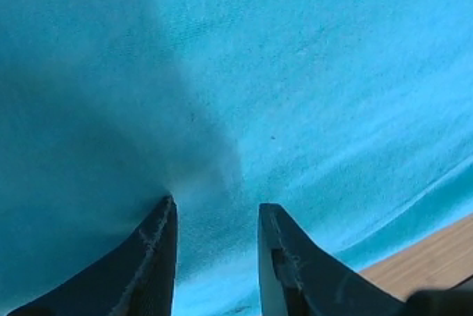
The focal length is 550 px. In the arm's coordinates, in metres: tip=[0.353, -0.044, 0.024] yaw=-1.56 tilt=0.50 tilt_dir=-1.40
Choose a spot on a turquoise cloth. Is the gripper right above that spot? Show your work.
Turquoise cloth: at (356, 34)
Going straight down, the gripper lands at: (204, 186)
Error right in the picture ≈ 0.044 m
Error up in the picture ≈ 0.038 m
Picture right, in the arm's axes = (cos(yaw), sin(yaw)) = (cos(-1.56), sin(-1.56)) = (0.011, -1.000)
Picture up, in the arm's axes = (-sin(yaw), cos(yaw)) = (1.000, 0.011)
Move = error right × picture right + error up × picture up = 0.044 × (0.011, -1.000) + 0.038 × (1.000, 0.011) = (0.038, -0.044) m
Goal = tip + move = (0.353, -0.044) + (0.038, -0.044) = (0.391, -0.088) m
Length of the move = √(0.038² + (-0.044)²) = 0.058 m
Lined up (within 0.02 m)? 0.058 ≥ 0.02, so no
